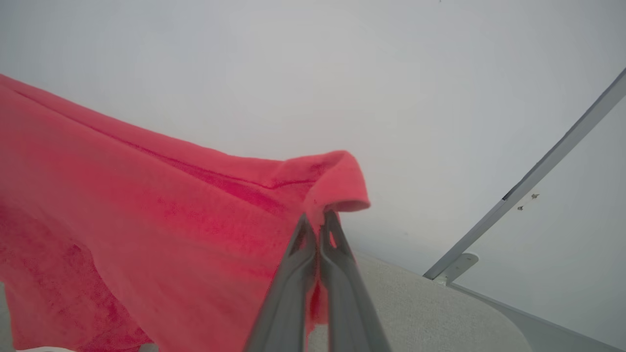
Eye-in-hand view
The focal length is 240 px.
> From this vantage point, how far off is the spot at (525,161)?
[A] 17.5 centimetres
[B] 37.8 centimetres
[B]
> Figure out whether the spot at (275,75) or the spot at (503,79) is nearer the camera.
[A] the spot at (503,79)
[B] the spot at (275,75)
[A]
> the depth at the spot at (490,154)?
[A] 60.4 centimetres
[B] 38.7 centimetres
[B]
> Given the spot at (181,89) and the spot at (535,292), return the one farther from the camera.
[A] the spot at (181,89)
[B] the spot at (535,292)
[B]
